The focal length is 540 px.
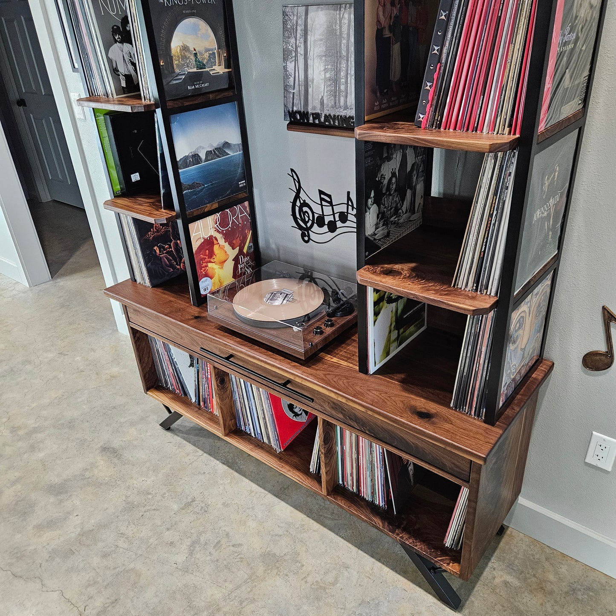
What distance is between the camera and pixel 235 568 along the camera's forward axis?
169 centimetres

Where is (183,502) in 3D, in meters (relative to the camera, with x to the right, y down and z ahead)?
(-0.44, 0.69, 1.93)

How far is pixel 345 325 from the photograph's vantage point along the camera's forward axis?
1.62 meters

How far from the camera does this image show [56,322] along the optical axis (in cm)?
312

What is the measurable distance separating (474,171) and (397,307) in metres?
0.40

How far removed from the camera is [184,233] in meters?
1.68

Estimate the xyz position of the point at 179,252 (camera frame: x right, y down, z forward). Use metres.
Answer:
(-0.47, -0.20, 2.00)

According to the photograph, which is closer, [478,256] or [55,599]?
[478,256]

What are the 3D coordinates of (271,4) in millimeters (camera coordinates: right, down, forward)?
(-101, -848, 1519)

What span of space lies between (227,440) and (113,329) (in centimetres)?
140

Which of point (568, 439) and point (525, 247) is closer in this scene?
point (525, 247)

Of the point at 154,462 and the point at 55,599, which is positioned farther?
the point at 154,462

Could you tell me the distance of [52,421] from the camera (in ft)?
7.73

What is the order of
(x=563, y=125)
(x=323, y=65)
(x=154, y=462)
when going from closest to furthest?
(x=563, y=125) < (x=323, y=65) < (x=154, y=462)

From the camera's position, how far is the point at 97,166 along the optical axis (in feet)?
8.07

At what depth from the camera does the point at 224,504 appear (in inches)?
75.4

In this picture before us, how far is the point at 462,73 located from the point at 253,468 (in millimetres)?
1558

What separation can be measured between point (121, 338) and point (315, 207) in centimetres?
162

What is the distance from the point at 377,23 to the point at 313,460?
3.98 ft

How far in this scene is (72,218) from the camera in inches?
183

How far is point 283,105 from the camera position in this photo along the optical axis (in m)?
1.62

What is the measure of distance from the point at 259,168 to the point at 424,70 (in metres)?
0.77

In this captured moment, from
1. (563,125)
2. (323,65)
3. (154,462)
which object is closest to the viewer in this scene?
(563,125)
